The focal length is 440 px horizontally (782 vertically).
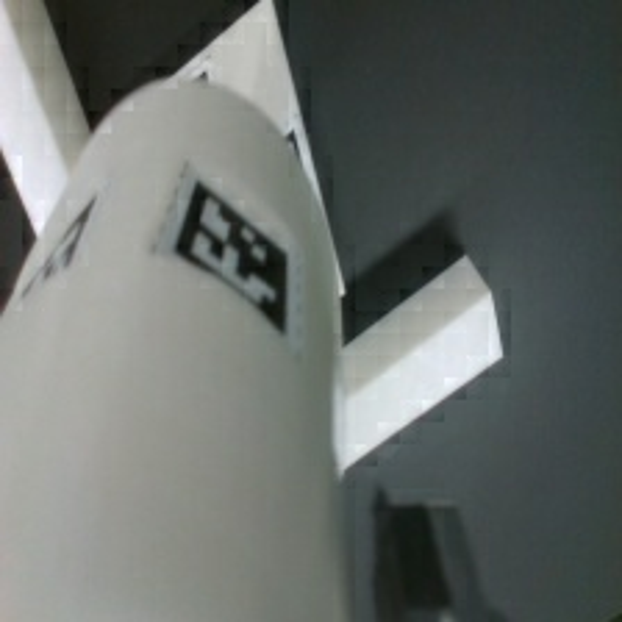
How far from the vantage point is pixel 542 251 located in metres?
0.235

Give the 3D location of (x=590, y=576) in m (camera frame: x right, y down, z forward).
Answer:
(0.180, 0.100, 0.287)

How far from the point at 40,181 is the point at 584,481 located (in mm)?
305

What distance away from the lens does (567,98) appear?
218 millimetres

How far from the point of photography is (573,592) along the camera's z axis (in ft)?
0.949

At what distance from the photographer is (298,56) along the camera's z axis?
205mm

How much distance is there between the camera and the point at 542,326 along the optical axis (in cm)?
24.4

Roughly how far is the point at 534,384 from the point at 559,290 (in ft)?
0.109

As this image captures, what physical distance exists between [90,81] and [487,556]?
0.880 ft

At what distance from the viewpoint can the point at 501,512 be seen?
0.271 metres

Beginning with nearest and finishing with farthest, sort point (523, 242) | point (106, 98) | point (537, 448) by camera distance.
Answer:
point (106, 98) < point (523, 242) < point (537, 448)

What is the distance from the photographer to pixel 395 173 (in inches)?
8.67

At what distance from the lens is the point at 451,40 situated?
208 mm

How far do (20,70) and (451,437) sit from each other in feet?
0.762

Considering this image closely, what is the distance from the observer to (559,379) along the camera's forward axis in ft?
0.828

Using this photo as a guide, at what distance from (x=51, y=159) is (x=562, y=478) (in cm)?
28.8

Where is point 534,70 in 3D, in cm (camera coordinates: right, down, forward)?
(10.6, -6.4, 21.4)

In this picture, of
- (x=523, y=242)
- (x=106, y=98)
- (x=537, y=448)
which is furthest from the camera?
(x=537, y=448)

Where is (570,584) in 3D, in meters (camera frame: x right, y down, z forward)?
(0.167, 0.103, 0.287)

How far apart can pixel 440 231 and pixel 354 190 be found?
0.156 feet

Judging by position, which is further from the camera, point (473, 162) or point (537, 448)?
point (537, 448)

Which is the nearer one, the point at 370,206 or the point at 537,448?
the point at 370,206
